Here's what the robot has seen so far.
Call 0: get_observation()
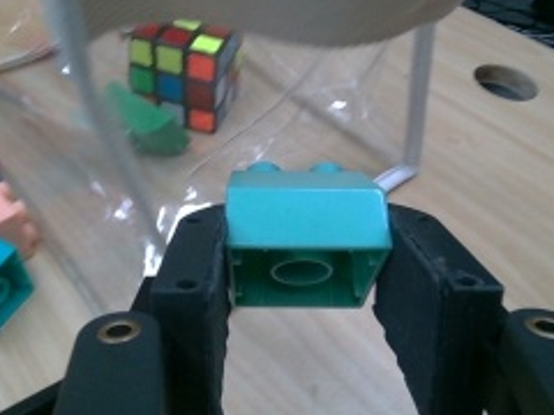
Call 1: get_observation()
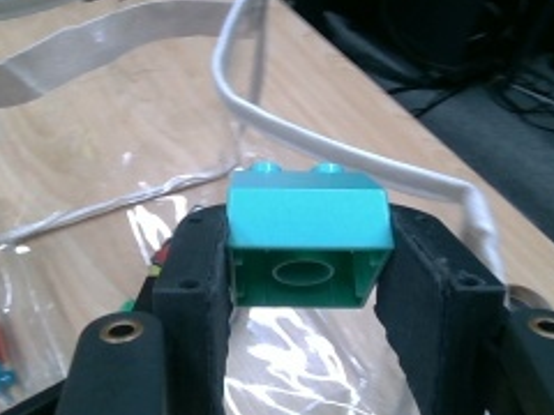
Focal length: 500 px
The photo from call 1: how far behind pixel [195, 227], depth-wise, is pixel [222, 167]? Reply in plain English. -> The front-to-back separation from pixel [195, 227] back to pixel [222, 167] is 0.345 metres.
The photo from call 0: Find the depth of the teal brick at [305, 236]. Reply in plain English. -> From the lens, the teal brick at [305, 236] is about 0.092 metres away.
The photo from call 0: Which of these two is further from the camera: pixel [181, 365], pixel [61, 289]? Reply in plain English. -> For pixel [181, 365] versus pixel [61, 289], the deeper object is pixel [61, 289].
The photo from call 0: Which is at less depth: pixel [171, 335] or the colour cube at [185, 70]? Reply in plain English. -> In the depth comparison of pixel [171, 335] and the colour cube at [185, 70], the closer one is pixel [171, 335].
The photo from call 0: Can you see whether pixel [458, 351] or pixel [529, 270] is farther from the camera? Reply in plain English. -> When pixel [458, 351] and pixel [529, 270] are compared by camera distance, the farther is pixel [529, 270].
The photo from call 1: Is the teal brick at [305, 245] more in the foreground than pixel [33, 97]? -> yep
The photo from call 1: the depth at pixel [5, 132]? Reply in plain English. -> Looking through the camera, pixel [5, 132] is about 0.427 metres away.
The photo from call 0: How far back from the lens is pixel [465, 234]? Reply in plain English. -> From the lens, pixel [465, 234] is about 0.283 metres away.
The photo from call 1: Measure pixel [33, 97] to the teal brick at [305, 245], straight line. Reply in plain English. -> The segment joining pixel [33, 97] and the teal brick at [305, 245] has a length of 0.200 metres.
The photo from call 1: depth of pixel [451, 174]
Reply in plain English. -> The distance between the camera and pixel [451, 174] comes out to 0.488 metres.
